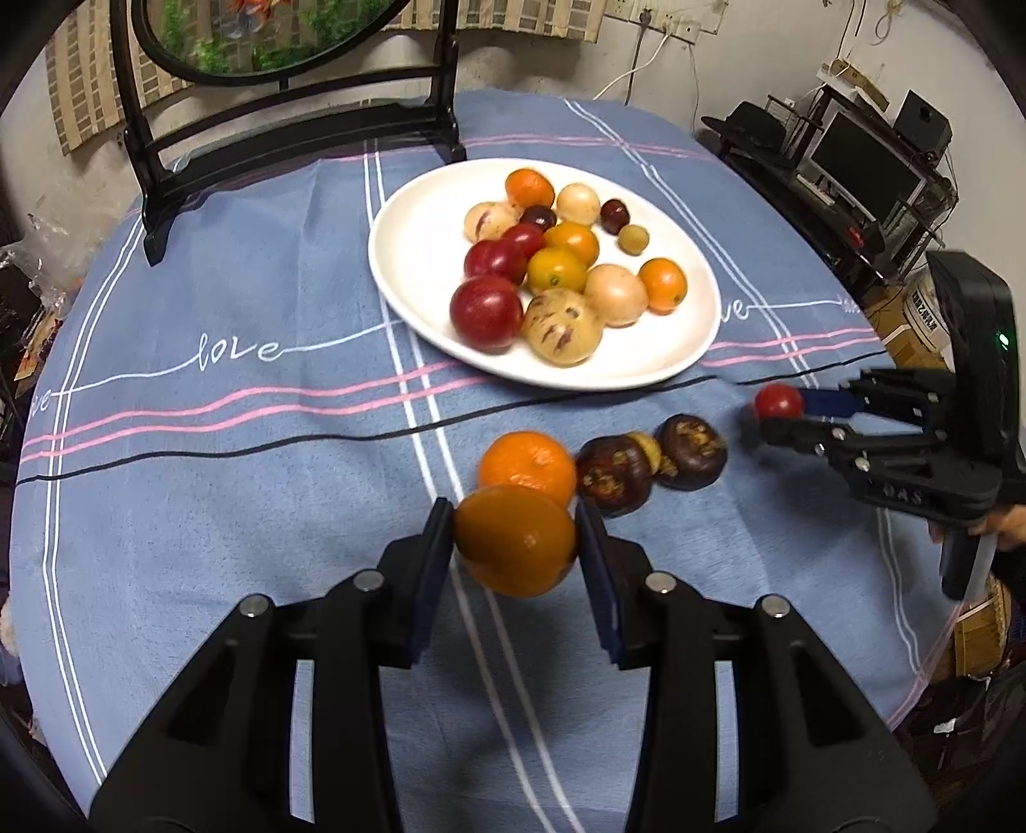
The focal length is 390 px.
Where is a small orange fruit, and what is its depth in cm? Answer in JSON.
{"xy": [514, 536], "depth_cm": 10.3}
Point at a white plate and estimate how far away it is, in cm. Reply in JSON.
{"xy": [418, 247], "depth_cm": 25.9}
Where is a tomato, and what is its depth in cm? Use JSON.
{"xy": [778, 400], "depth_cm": 18.4}
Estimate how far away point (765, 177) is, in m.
0.841
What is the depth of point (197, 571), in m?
0.141
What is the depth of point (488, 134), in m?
0.394
